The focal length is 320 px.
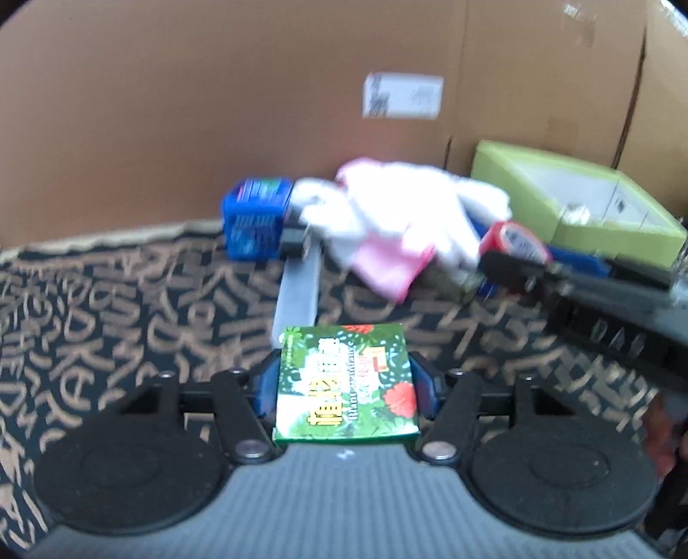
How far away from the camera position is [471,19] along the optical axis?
219 millimetres

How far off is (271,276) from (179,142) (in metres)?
0.169

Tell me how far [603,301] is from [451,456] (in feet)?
0.283

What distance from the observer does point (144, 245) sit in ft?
0.948

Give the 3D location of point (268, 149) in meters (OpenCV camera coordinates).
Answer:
(-0.076, -0.130, 0.293)

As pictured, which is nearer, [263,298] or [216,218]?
[263,298]

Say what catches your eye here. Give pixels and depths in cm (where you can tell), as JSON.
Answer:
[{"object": "patterned mat", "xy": [129, 301], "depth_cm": 22.7}, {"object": "green box", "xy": [346, 385]}]

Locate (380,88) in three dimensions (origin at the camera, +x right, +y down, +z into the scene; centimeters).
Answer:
(3.4, -18.4, 26.7)

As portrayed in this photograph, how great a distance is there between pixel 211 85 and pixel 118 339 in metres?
0.235

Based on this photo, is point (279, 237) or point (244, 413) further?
point (279, 237)

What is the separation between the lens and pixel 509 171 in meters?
0.263

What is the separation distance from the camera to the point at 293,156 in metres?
0.303

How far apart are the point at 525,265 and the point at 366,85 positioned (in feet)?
0.747

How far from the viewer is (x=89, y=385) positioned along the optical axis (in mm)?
163

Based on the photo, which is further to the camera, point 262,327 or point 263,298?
point 263,298

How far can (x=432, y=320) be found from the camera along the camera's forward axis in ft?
0.771

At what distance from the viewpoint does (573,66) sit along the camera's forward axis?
0.251 meters

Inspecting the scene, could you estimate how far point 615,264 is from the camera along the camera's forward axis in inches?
5.37
